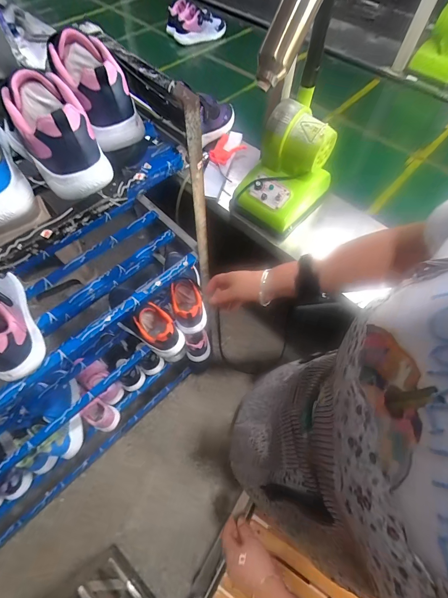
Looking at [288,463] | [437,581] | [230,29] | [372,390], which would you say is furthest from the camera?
[230,29]

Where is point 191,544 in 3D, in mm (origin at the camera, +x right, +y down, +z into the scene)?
(-118, 877, 1040)

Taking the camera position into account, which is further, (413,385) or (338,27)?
(338,27)

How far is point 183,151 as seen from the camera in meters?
0.399

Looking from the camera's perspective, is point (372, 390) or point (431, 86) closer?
point (372, 390)

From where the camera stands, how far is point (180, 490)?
1.113 metres

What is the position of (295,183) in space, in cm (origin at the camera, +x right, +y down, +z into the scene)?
(17.8, -28.8, 72.9)

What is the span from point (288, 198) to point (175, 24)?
43.47 inches

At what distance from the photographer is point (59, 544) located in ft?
3.373

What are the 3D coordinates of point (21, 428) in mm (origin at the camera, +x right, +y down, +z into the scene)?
(-557, 356, 802)

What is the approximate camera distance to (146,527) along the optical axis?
1.062 metres

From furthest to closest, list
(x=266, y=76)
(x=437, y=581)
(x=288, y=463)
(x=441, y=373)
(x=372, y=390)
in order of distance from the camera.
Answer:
(x=266, y=76) > (x=288, y=463) > (x=372, y=390) > (x=441, y=373) > (x=437, y=581)

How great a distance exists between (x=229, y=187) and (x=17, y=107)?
597 mm

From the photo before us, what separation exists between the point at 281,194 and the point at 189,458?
1.030 metres

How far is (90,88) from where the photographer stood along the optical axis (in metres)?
0.336

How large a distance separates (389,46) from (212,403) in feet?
5.423

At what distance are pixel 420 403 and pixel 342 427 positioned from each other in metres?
0.062

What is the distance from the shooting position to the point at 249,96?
108.3 centimetres

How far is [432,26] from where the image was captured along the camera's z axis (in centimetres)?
101.9

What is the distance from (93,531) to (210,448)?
0.490 metres

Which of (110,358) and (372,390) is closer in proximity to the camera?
(372,390)

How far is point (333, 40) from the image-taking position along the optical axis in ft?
4.035

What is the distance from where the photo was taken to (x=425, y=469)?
175 millimetres
